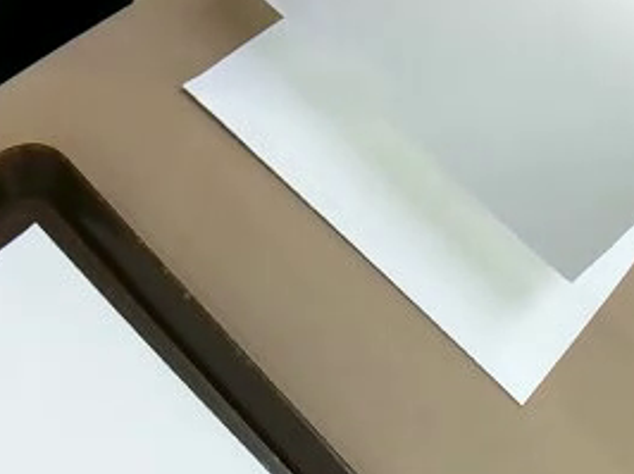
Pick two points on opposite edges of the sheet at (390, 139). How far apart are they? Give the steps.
Actual size ≈ 29.3 cm
Edges: (262, 36), (597, 307)
Size in pixels = √((597 - 262)² + (307 - 36)²) = 431 px
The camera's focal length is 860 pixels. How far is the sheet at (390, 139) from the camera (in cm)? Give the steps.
Depth = focal length × actual size / size in pixels = 860 × 29.3 / 431 = 58.5 cm
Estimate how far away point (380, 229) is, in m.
0.535
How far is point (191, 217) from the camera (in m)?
0.512
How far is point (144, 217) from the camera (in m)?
0.506
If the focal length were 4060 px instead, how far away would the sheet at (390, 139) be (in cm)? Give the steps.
Depth = focal length × actual size / size in pixels = 4060 × 29.3 / 431 = 276.0 cm
